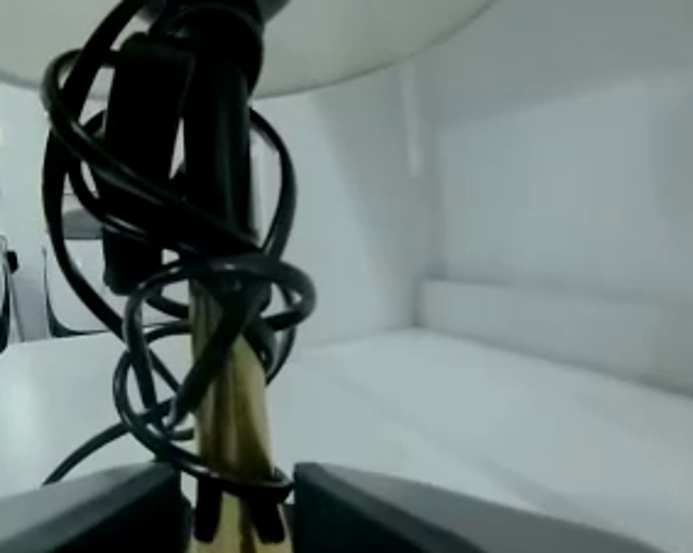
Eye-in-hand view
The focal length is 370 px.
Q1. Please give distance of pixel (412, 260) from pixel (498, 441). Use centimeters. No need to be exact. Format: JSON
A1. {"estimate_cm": 30}

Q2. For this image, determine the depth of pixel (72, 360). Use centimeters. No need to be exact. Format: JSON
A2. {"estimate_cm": 38}

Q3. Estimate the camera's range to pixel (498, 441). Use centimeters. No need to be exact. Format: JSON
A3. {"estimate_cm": 25}

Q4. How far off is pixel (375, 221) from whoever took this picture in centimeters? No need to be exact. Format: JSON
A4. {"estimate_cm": 48}

